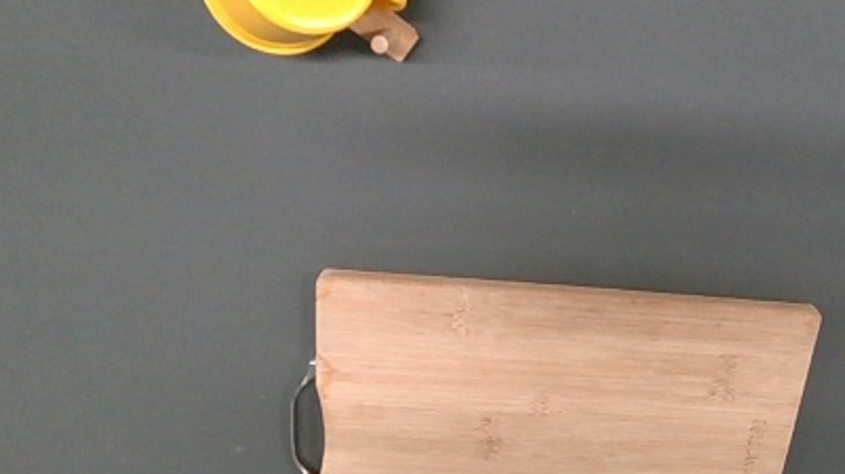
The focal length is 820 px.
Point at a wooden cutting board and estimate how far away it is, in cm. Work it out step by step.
Location: (544, 435)
Opposite edges: (325, 420), (787, 451)
Size in pixels = √((787 - 325)² + (451 - 420)²) = 463 px
Physical size ≈ 31.4 cm
Depth = focal length × physical size / size in pixels = 820 × 31.4 / 463 = 55.6 cm
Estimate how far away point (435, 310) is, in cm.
52.0
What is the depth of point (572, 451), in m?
0.571
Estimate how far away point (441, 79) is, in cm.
50.5
